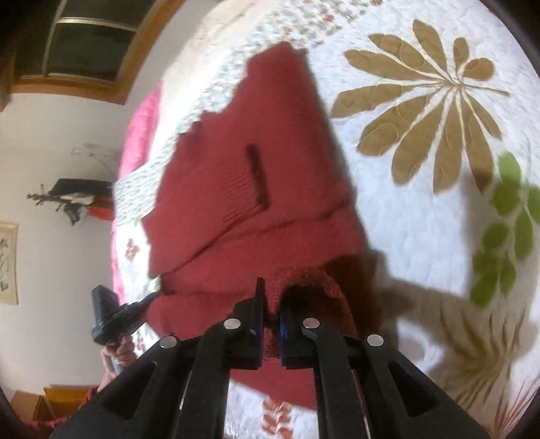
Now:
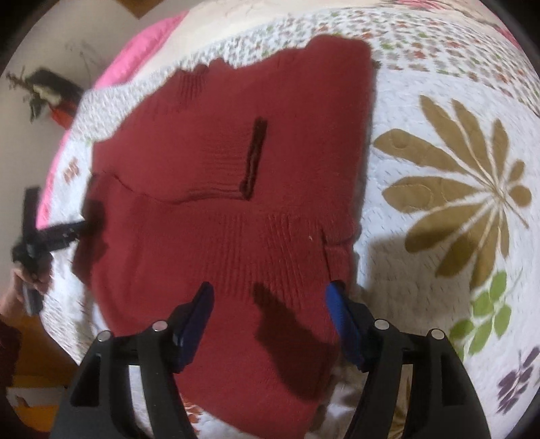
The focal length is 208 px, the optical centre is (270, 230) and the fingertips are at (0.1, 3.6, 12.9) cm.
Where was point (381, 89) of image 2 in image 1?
[316, 69]
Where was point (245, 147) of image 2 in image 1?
[248, 171]
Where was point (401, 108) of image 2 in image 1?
[336, 74]
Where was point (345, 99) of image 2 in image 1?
[294, 96]
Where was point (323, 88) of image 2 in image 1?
[277, 96]
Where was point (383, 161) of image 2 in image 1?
[345, 125]
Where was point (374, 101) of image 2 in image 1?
[316, 82]
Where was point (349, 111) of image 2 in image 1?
[301, 103]
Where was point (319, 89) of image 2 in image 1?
[275, 99]
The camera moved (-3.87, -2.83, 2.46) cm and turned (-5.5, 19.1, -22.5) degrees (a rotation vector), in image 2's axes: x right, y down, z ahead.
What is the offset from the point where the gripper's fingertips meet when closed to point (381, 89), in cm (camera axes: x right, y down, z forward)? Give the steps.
Same point in image 1: (316, 69)
Lens distortion: noticeable, but triangulation still works here
Corrected for the turn = (316, 69) rotated by (5.5, -19.1, 22.5) degrees = (311, 65)
Shift in x = 311 - 381 = -70 px
Pixels from centre = 311 - 270 = 41 px
Depth = (focal length × move right - pixels from centre × move ahead) / shift = (208 × (-3.87) - 41 × 2.46) / (-70) = (-804.96 - 100.86) / (-70) = -905.82 / (-70) = 12.9 cm
Right of the camera ≈ 9.6 cm
Down from the camera ≈ -12.1 cm
Offset = (right, down, depth) - fingertips = (9.6, -12.1, 12.9) - (0.1, 3.6, 12.9) = (9.5, -15.7, 0.0) cm
Between the fingers? no
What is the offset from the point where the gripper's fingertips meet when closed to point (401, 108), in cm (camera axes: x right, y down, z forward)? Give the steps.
Same point in image 1: (336, 74)
Lens distortion: too large to triangulate
Depth ≈ 11.2 cm
Right of the camera ≈ 9.8 cm
Down from the camera ≈ -9.1 cm
Offset = (right, down, depth) - fingertips = (9.8, -9.1, 11.2) - (0.1, 3.6, 12.9) = (9.7, -12.7, -1.7) cm
Between the fingers? no
